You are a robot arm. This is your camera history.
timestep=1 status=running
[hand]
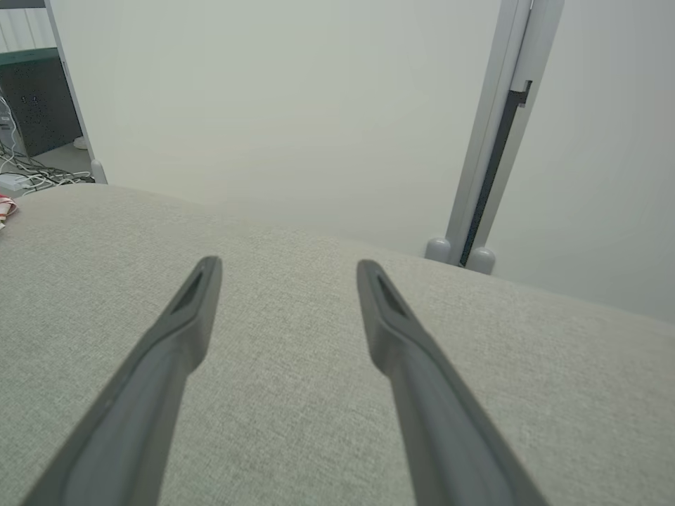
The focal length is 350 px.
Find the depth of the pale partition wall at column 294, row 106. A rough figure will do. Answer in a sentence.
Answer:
In this image, the depth of the pale partition wall at column 294, row 106 is roughly 60 cm.
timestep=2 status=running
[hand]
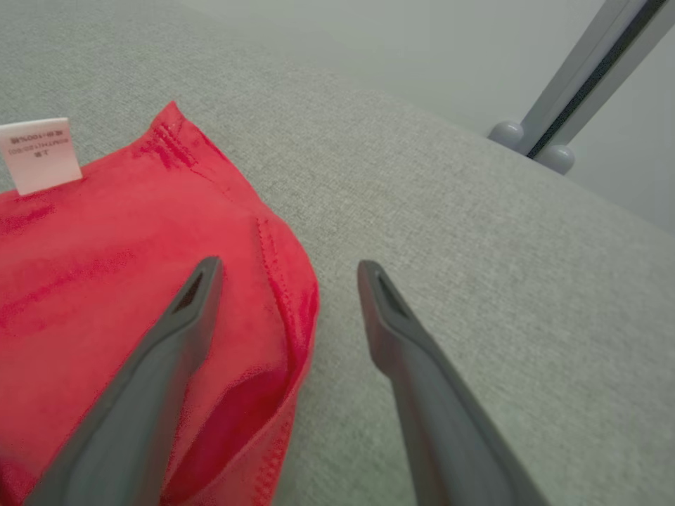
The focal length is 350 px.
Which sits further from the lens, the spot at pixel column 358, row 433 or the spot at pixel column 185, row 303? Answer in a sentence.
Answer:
Ranking the spot at pixel column 185, row 303 and the spot at pixel column 358, row 433 by depth, the farther comes out as the spot at pixel column 358, row 433.
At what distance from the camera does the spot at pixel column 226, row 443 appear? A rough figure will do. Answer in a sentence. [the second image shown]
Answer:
Judging by eye, the spot at pixel column 226, row 443 is 9 cm from the camera.
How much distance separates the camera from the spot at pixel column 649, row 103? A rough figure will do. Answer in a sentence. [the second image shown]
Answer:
Relative to the camera, the spot at pixel column 649, row 103 sits at a depth of 40 cm.
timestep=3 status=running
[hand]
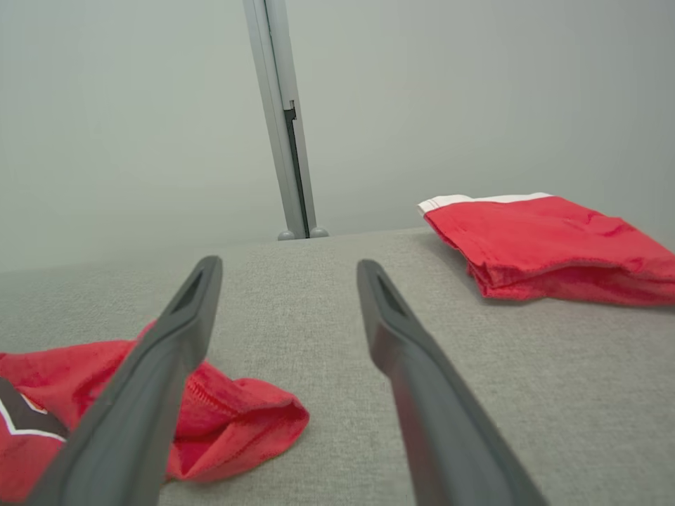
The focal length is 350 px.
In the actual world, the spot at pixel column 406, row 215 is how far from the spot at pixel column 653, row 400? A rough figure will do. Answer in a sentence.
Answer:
In the real scene, the spot at pixel column 406, row 215 and the spot at pixel column 653, row 400 are separated by 53 cm, point to point.
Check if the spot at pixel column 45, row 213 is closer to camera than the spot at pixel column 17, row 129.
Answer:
No
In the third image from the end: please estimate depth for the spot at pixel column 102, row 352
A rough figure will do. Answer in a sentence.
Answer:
The depth of the spot at pixel column 102, row 352 is 21 cm.
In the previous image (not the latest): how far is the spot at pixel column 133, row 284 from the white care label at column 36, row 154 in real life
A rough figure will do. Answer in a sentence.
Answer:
In the real scene, the white care label at column 36, row 154 and the spot at pixel column 133, row 284 are separated by 7 cm, point to point.
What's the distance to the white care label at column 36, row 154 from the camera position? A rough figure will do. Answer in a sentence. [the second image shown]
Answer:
From the lens, the white care label at column 36, row 154 is about 12 cm away.
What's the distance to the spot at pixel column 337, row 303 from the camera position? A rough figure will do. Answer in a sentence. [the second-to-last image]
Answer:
From where the picture was taken, the spot at pixel column 337, row 303 is about 14 cm away.
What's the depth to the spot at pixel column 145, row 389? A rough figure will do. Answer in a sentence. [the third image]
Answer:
The picture puts the spot at pixel column 145, row 389 at a depth of 6 cm.
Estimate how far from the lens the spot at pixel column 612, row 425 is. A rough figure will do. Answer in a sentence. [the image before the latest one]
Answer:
Measured from the camera, the spot at pixel column 612, row 425 is 14 cm away.
